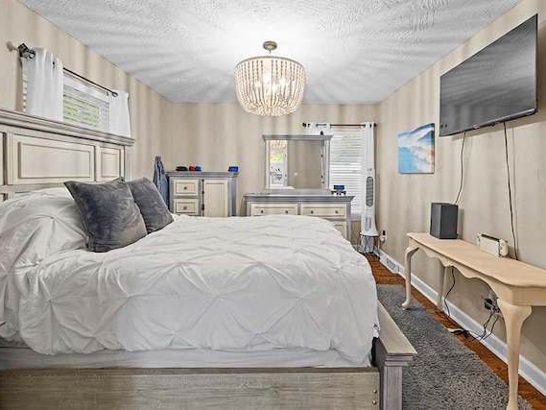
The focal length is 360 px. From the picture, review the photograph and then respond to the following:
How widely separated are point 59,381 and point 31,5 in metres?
2.40

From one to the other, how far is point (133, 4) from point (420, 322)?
3199 mm

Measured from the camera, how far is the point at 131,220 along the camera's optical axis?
2.08 meters

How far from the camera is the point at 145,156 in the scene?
14.7 ft

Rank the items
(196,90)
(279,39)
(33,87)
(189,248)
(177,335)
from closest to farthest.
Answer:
(177,335) → (189,248) → (33,87) → (279,39) → (196,90)

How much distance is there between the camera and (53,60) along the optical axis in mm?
2598

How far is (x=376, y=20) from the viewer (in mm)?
2586

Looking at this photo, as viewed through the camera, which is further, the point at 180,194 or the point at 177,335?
the point at 180,194

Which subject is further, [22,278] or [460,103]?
[460,103]

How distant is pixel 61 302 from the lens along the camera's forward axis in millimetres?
1470

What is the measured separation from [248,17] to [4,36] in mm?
1564

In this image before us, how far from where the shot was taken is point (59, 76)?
8.63 ft

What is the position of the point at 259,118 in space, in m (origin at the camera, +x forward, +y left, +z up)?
(5.36, 0.20, 1.30)

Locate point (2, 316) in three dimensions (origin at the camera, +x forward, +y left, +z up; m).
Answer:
(1.48, 1.11, -0.45)

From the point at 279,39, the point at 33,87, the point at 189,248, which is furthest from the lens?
the point at 279,39

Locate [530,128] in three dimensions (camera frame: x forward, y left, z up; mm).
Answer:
(2159, -1582, 472)

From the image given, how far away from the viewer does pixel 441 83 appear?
119 inches

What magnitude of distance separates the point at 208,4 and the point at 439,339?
2857 mm

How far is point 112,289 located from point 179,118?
14.2ft

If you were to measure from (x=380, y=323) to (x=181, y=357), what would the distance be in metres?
0.93

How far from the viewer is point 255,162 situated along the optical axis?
17.8 feet

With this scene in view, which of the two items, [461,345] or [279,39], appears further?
[279,39]

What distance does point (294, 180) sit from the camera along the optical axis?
5.26 metres
